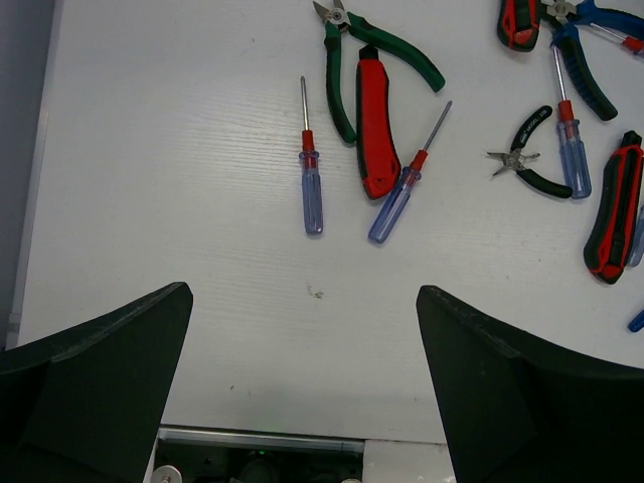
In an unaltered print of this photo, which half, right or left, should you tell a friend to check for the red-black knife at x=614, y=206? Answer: Right.
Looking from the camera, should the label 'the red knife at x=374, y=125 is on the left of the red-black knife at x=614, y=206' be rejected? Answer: No.
